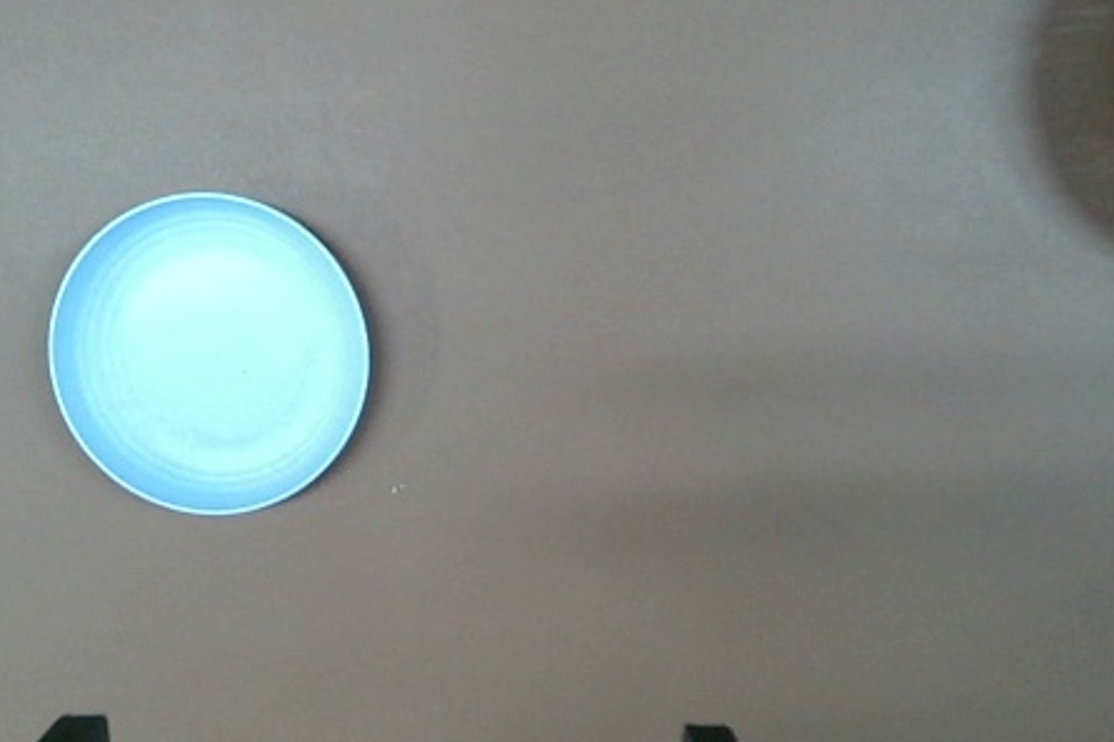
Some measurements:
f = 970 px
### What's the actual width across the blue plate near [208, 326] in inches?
7.8in

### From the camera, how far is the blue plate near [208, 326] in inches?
24.1in

